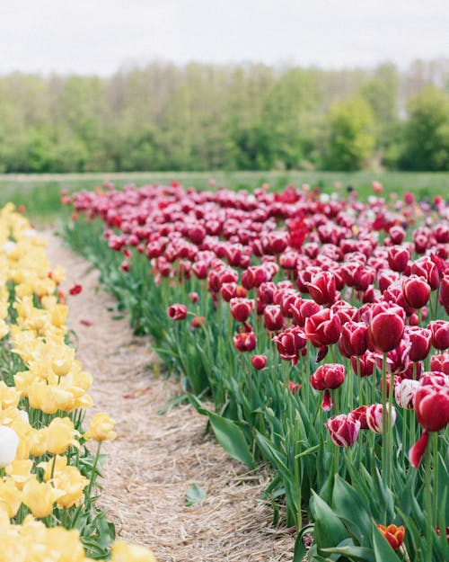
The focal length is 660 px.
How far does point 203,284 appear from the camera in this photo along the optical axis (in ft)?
14.3

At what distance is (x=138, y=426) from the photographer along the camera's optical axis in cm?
407

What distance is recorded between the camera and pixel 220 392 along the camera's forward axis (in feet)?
11.8

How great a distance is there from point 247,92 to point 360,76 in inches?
726

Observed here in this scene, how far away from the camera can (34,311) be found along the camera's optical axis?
3158 millimetres

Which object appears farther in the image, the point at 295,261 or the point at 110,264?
the point at 110,264

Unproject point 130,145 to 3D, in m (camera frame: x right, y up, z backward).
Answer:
(-7.32, 10.58, -51.75)

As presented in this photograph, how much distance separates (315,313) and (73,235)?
28.2 feet

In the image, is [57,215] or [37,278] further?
[57,215]

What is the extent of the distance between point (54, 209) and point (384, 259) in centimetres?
1212

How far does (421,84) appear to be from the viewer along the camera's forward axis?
231 feet

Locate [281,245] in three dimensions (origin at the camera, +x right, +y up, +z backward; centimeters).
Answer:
(34, 21, -391)

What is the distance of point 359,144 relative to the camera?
5038 centimetres

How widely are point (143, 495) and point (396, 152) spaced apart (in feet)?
166

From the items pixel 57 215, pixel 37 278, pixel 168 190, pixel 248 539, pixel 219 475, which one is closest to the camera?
pixel 248 539

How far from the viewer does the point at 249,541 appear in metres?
2.65

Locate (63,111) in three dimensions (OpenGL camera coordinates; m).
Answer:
(-13.43, 14.07, -55.28)

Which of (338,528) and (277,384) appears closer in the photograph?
(338,528)

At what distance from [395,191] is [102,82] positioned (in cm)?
4876

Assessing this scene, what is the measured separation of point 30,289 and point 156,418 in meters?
1.11

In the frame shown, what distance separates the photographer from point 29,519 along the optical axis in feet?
4.54

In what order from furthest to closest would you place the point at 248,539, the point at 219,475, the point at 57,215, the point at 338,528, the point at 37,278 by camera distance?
the point at 57,215, the point at 37,278, the point at 219,475, the point at 248,539, the point at 338,528

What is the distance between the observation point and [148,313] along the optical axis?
5.21 meters
